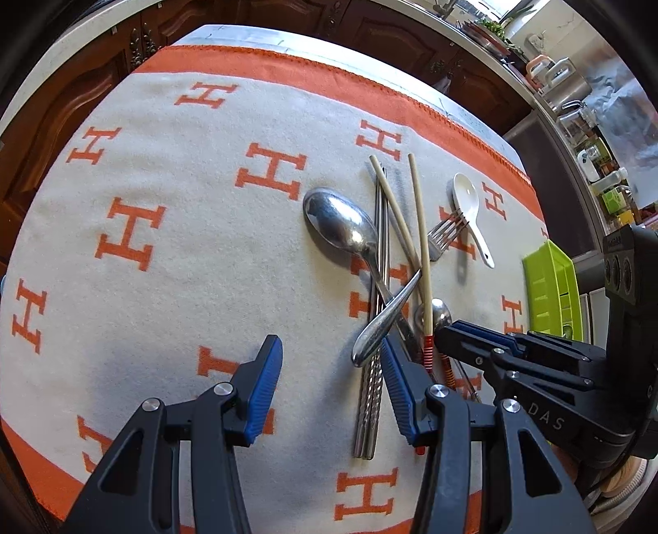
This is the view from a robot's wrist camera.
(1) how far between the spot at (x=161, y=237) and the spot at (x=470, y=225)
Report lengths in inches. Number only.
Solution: 9.8
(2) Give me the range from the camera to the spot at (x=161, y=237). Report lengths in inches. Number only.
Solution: 5.2
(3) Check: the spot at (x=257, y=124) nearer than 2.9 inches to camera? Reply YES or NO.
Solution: NO.
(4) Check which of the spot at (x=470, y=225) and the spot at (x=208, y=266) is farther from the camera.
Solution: spot at (x=470, y=225)
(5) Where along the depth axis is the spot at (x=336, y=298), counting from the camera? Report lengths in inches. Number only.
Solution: 6.3
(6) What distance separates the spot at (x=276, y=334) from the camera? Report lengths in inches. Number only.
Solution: 5.6
